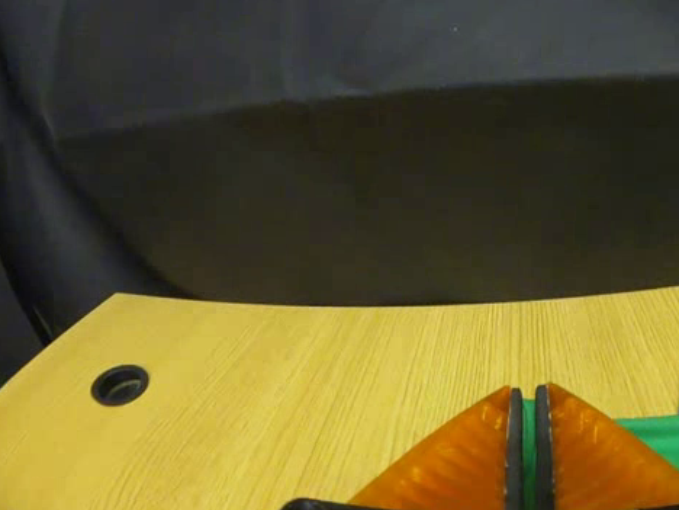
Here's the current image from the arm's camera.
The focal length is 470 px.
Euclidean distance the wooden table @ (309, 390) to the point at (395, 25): 25 cm
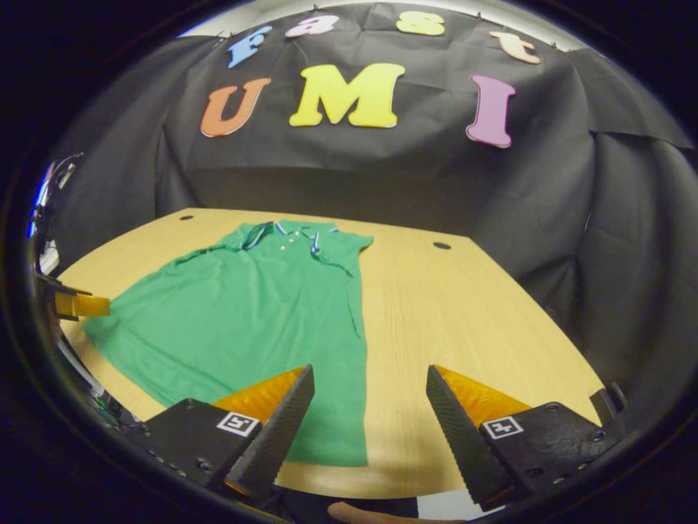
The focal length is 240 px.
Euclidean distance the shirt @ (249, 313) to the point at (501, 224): 75 cm
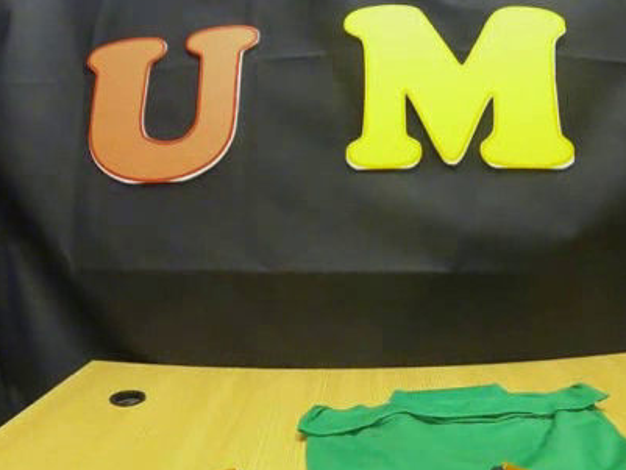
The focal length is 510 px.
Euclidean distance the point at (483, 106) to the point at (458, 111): 4 cm
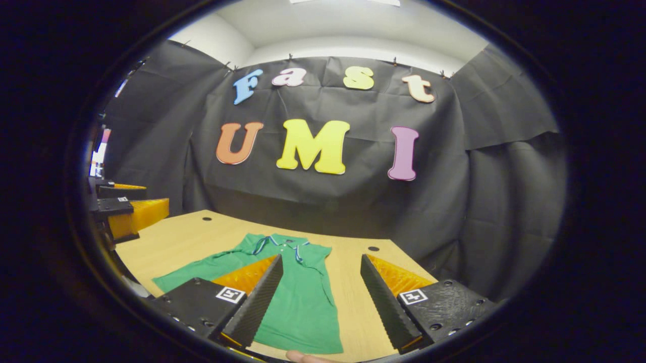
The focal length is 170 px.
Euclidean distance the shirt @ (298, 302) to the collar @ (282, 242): 35 cm
